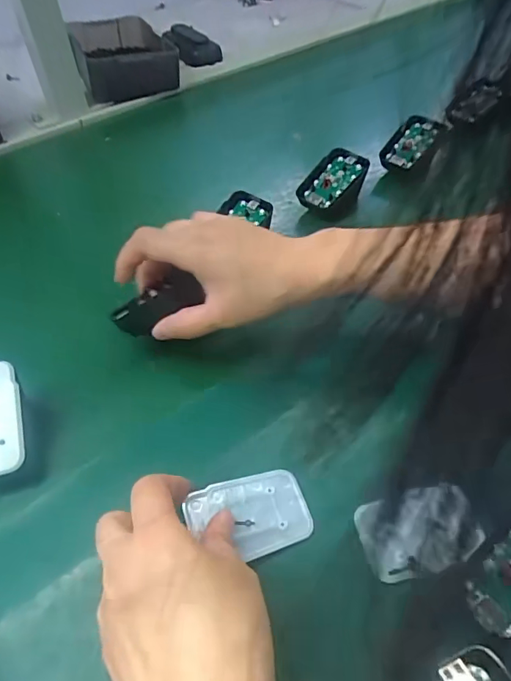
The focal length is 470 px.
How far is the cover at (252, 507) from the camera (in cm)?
26.9
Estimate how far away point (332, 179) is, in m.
0.440
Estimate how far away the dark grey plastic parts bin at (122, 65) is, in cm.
59.7
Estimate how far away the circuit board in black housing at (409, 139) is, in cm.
49.0
